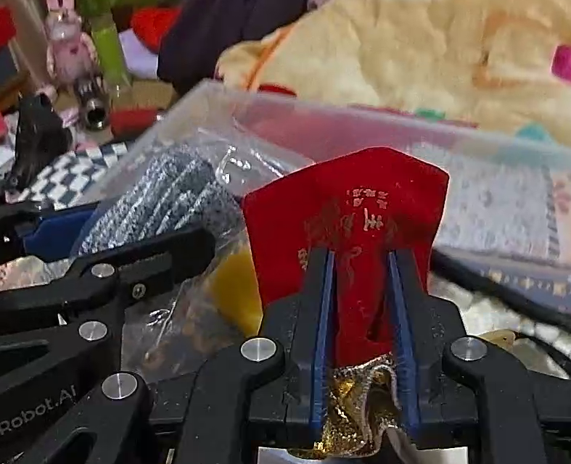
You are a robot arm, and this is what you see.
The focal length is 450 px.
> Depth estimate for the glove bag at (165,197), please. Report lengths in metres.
0.160 m, roughly.
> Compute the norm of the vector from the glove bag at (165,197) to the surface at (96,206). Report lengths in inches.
About 1.1 in, straight-line.
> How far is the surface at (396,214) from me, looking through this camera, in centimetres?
12.8 cm or so.
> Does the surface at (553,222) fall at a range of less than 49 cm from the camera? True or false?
True
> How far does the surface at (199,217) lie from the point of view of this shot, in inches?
Looks like 6.3 in.
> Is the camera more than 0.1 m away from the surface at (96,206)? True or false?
True
